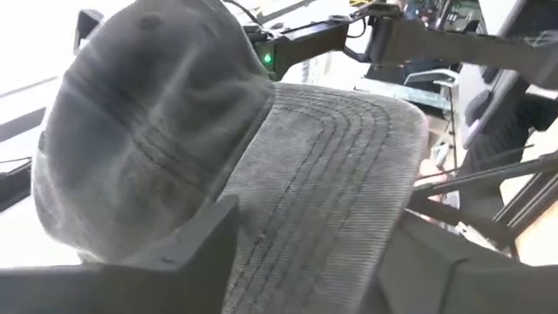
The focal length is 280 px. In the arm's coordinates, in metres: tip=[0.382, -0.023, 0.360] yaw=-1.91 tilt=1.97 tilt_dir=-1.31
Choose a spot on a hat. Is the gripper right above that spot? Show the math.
Hat: pixel (175, 132)
Where the gripper would land: (303, 206)
Gap right in the image ≈ 0.007 m, ignoring height (the point only appears left of the landing spot because of the viewpoint)
Gap up in the image ≈ -0.003 m
Image right, in the arm's axes = (cos(yaw), sin(yaw)) = (cos(-1.91), sin(-1.91)) = (-0.333, -0.943)
Image up, in the arm's axes = (-sin(yaw), cos(yaw)) = (0.943, -0.333)
Move = gap right × image right + gap up × image up = 0.007 × (-0.333, -0.943) + (-0.003) × (0.943, -0.333) = (-0.005, -0.006) m
New position = tip + move = (0.382, -0.023) + (-0.005, -0.006) = (0.377, -0.029) m
Length of the move = √((-0.005)² + (-0.006)²) = 0.008 m
Lined up (within 0.02 m)? 0.008 < 0.02, so yes
